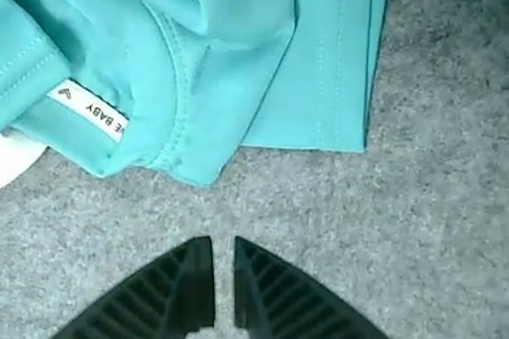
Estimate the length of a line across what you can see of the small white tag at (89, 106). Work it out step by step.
Real size ~ 3.1 cm
Opposite edges: (58, 86), (122, 129)
Apparent size = sqrt((122 - 58)**2 + (129 - 86)**2) = 77 px
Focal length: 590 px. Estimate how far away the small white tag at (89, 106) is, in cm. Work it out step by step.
Distance from the camera = focal length * real size / apparent size = 590 * 3.1 / 77 = 23.8 cm
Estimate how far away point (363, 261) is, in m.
0.241
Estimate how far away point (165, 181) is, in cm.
24.9
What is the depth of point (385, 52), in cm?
22.5
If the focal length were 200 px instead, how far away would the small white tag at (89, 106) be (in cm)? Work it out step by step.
Distance from the camera = focal length * real size / apparent size = 200 * 3.1 / 77 = 8.1 cm
